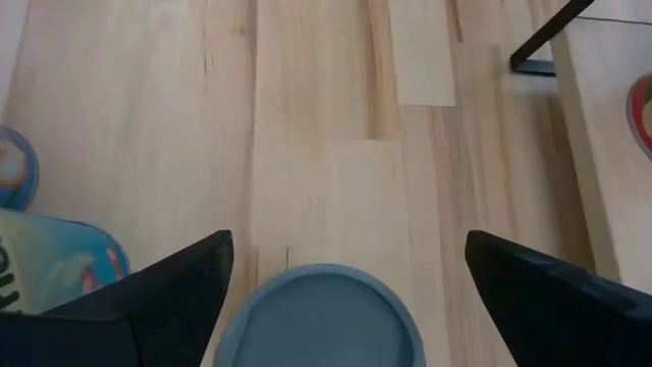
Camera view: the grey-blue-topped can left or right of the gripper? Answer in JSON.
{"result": "left"}
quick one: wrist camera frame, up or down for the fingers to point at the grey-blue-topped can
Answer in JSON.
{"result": "down"}
